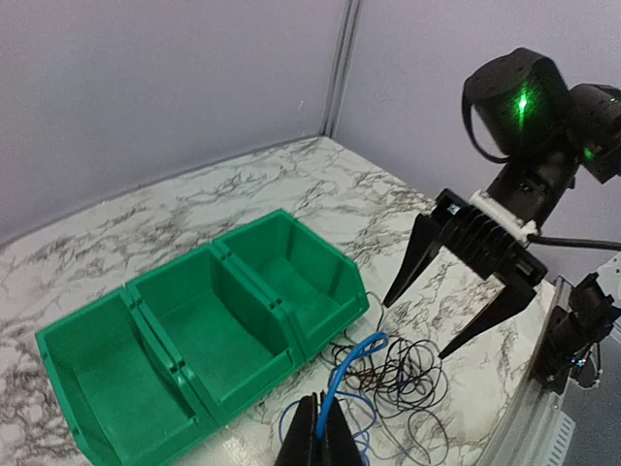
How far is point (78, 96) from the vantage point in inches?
16.10

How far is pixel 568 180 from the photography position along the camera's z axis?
20.9cm

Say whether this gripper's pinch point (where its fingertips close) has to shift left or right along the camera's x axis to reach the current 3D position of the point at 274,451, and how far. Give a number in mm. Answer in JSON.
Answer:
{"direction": "left", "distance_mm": 45}

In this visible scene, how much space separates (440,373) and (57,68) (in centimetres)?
72.3

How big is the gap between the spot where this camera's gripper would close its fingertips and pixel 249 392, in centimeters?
23.9

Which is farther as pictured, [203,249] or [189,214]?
[189,214]

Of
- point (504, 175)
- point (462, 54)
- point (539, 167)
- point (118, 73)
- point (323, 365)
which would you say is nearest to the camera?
point (539, 167)

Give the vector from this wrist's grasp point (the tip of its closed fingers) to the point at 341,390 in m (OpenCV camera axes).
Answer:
(0.028, 0.123, 0.263)

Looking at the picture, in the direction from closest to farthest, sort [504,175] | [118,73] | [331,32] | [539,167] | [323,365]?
[539,167] < [504,175] < [323,365] < [118,73] < [331,32]

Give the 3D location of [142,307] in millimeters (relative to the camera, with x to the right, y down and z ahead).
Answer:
(-180, 70, 302)

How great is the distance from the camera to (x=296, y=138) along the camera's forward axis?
86.7cm

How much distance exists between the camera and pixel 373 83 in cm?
76.7

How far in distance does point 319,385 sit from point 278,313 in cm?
10.6

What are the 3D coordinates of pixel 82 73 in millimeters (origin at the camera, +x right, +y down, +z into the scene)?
(-381, -271, 393)

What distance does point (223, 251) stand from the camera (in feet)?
1.253

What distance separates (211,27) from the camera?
50.9 centimetres

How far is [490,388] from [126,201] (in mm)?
678

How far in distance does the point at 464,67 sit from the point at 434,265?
0.430 meters

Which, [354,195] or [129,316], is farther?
[354,195]

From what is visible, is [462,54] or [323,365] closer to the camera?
[323,365]

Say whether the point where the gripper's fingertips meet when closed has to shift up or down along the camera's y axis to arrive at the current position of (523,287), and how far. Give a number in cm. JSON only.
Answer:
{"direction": "up", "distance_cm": 2.0}

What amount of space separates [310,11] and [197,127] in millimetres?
377

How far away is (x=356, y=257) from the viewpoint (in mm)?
532

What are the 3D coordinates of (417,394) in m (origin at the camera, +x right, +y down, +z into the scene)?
(0.125, 0.191, 0.361)

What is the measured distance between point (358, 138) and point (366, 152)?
4.6 cm

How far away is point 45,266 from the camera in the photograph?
0.396m

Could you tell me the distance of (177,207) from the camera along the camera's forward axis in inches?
21.81
